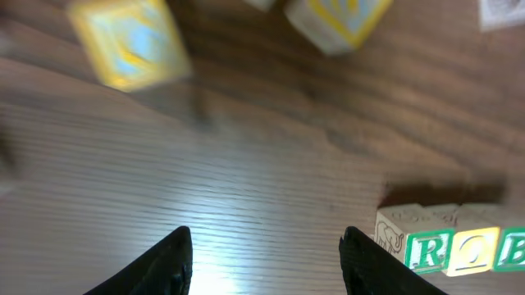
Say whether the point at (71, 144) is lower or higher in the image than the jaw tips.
In the image, the point at (71, 144) appears higher than the jaw tips.
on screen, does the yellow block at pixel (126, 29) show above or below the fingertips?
In the photo, the yellow block at pixel (126, 29) is above the fingertips.
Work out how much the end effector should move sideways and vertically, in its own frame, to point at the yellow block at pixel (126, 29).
Move the gripper 52 millimeters left and 69 millimeters up.
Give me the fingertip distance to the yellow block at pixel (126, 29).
I'd put it at 94 millimeters.
